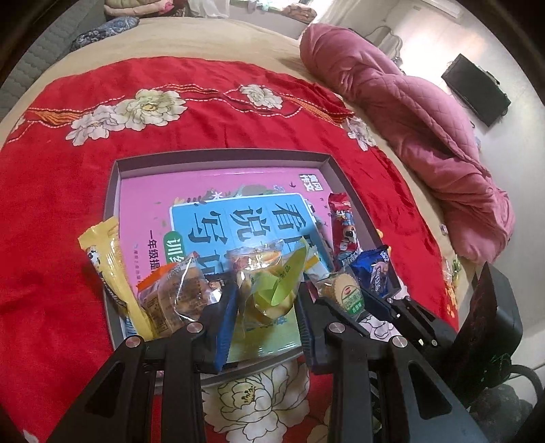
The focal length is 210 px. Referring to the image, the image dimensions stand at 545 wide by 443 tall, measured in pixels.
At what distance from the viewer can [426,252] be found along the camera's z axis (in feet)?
1.156

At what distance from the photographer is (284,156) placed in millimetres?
280

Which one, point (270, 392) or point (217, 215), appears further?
point (217, 215)

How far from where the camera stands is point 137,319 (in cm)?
12.1

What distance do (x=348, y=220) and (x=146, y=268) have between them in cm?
21.3

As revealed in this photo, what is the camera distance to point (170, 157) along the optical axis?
21.1 cm

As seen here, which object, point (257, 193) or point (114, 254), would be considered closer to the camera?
point (114, 254)

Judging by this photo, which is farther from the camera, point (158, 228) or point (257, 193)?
point (257, 193)

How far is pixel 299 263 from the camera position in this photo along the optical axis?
10.7 centimetres

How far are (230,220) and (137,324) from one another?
142mm

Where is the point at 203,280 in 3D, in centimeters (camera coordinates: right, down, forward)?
(-4.9, 3.6, 15.2)

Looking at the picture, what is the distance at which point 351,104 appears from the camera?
619 mm

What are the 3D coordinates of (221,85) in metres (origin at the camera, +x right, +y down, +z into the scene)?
(-0.094, -0.301, 0.344)

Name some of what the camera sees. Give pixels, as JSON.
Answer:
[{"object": "clear green packet", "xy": [269, 283]}]

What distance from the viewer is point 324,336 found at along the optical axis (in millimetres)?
75

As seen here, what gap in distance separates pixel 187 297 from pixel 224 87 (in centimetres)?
40.1

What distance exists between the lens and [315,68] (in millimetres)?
580

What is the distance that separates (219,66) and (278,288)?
54.8 cm
